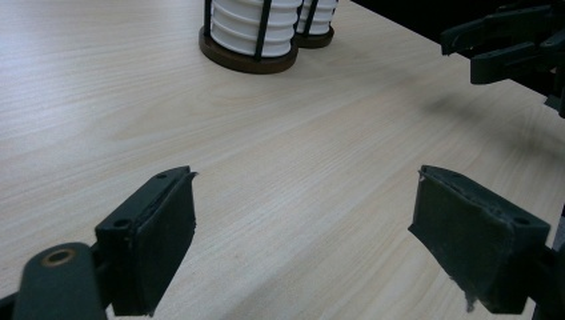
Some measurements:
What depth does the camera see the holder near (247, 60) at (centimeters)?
27.7
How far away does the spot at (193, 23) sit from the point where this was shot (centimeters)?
34.2
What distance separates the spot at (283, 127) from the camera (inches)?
9.2
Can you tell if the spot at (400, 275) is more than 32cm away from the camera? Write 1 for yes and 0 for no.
0
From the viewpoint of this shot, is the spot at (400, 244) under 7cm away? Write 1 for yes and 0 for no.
0
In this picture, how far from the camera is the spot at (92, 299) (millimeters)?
48
